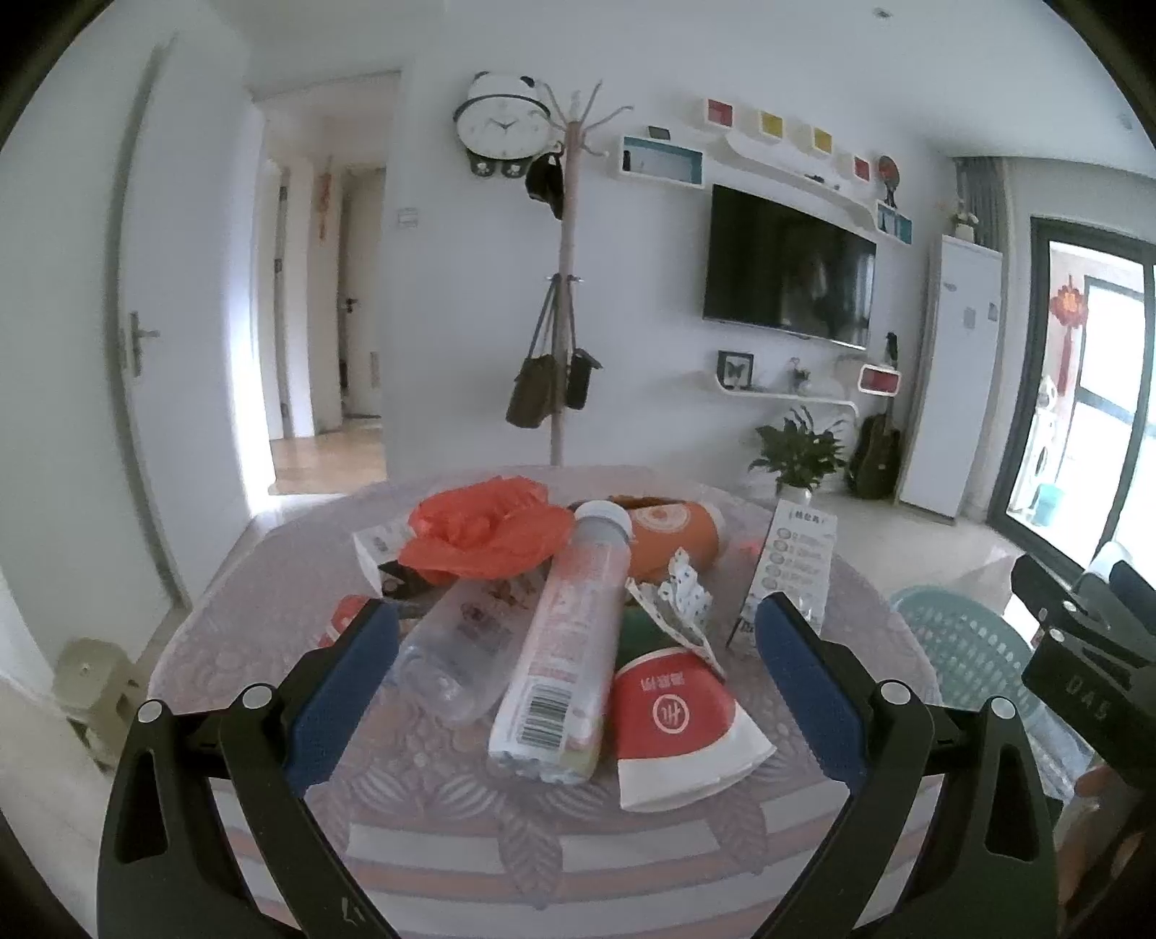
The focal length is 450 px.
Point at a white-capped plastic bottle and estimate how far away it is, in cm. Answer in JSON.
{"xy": [551, 715], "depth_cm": 17.5}
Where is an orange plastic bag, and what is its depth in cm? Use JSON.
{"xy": [491, 529], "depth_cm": 24.7}
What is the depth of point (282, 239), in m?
2.204
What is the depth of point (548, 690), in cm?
18.5
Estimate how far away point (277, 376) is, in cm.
257.6
